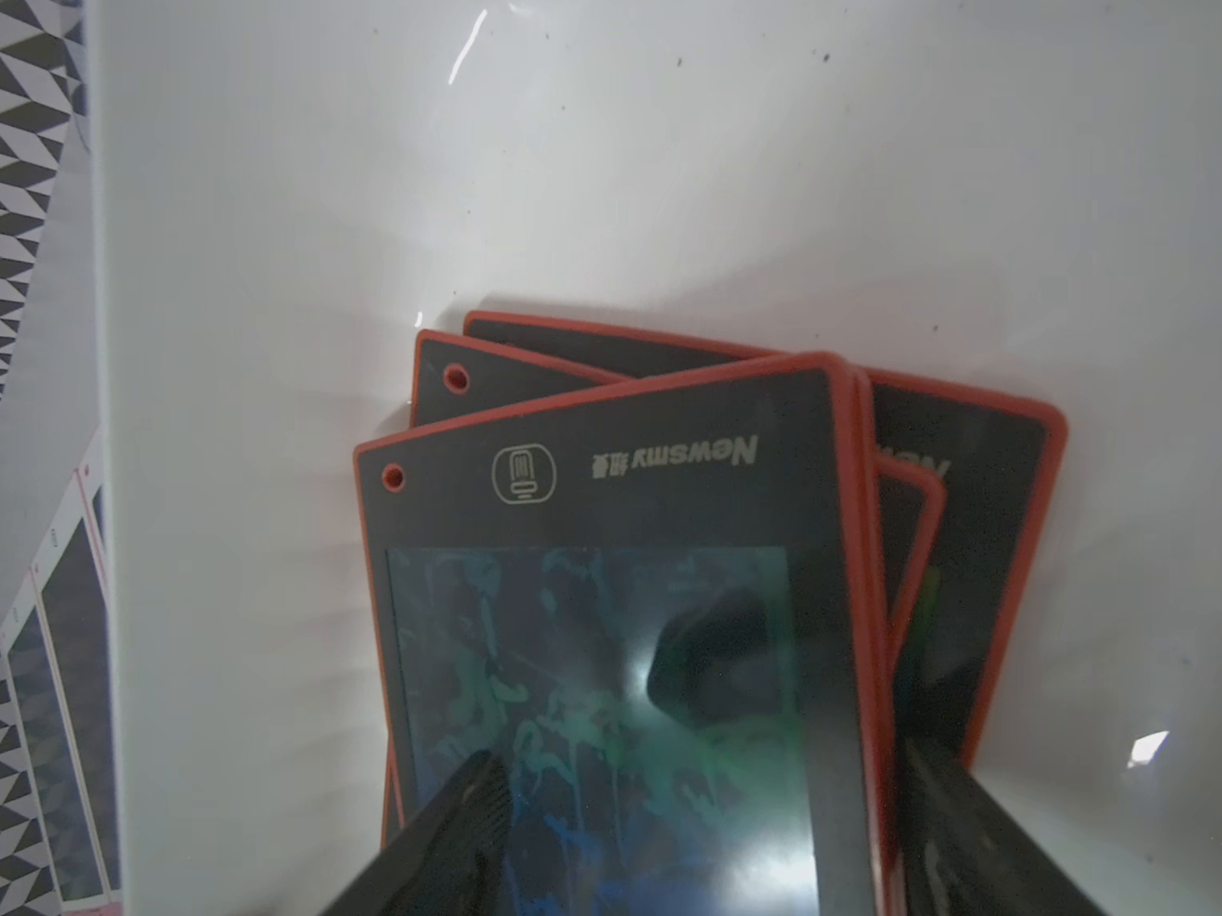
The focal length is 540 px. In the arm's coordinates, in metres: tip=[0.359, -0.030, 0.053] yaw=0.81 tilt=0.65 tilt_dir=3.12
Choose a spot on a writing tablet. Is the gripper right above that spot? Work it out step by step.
Writing tablet: at (591, 679)
Going straight down, the gripper lands at: (657, 761)
Offset right in the picture ≈ -0.015 m
Offset up in the picture ≈ 0.011 m
Picture right, in the arm's axes = (cos(yaw), sin(yaw)) = (cos(0.81), sin(0.81)) = (0.689, 0.724)
Picture up, in the arm's axes = (-sin(yaw), cos(yaw)) = (-0.724, 0.689)
Move = offset right × picture right + offset up × picture up = -0.015 × (0.689, 0.724) + 0.011 × (-0.724, 0.689) = (-0.018, -0.003) m
Target = tip + move = (0.359, -0.030) + (-0.018, -0.003) = (0.341, -0.033) m
Distance to move = √((-0.018)² + (-0.003)²) = 0.018 m
Lined up (within 0.02 m)? 0.018 < 0.02, so yes
